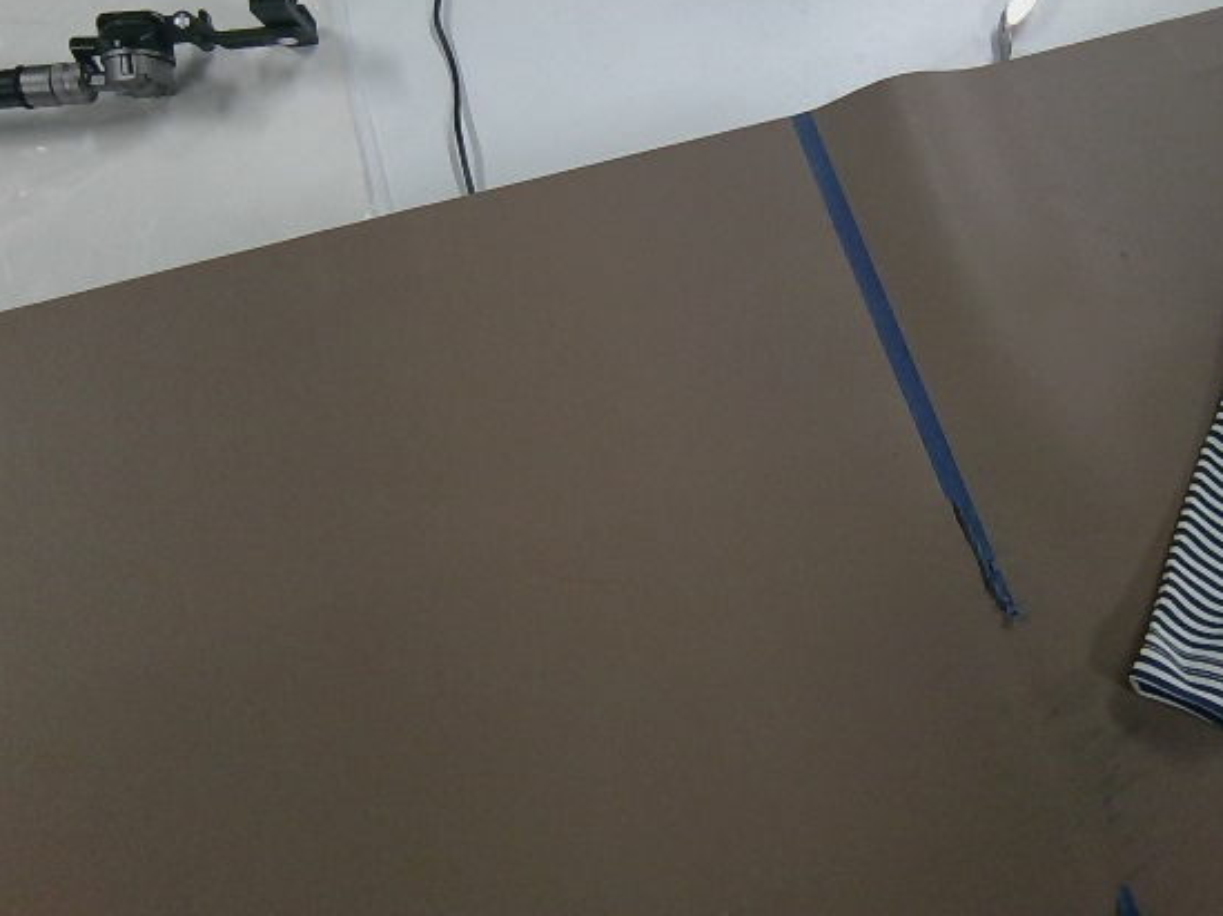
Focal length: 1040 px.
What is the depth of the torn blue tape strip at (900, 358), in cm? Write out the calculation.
Real size ~ 25.0 cm
Endpoints: (799, 117), (1009, 619)
Size in the image = sqrt((1009 - 799)**2 + (619 - 117)**2) = 544 px
Distance from the camera = focal length * real size / size in the image = 1040 * 25.0 / 544 = 47.8 cm
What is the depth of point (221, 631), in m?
0.409
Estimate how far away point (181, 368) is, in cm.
44.4
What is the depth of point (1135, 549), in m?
0.440
